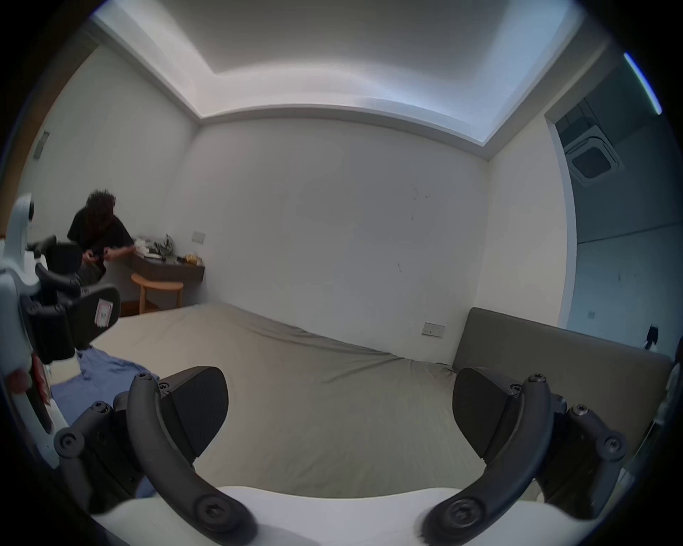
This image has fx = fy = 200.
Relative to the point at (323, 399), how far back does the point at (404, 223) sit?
2.4 ft.

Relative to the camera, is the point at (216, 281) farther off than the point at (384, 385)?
Yes.

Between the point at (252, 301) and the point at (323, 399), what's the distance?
3.6 ft.

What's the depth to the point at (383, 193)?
4.8 ft.

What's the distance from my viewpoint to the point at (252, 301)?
5.0 ft.

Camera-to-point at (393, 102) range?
4.5 ft.

